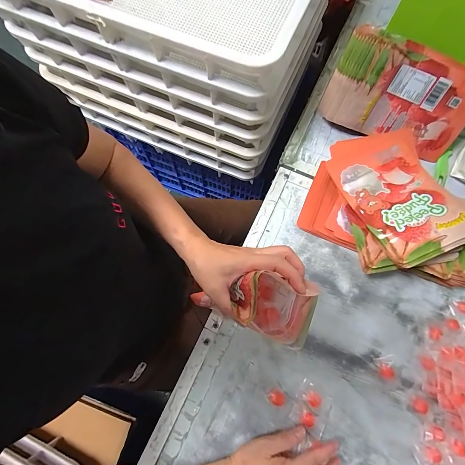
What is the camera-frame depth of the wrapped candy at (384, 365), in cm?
47.3
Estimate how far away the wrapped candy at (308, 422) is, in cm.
44.3
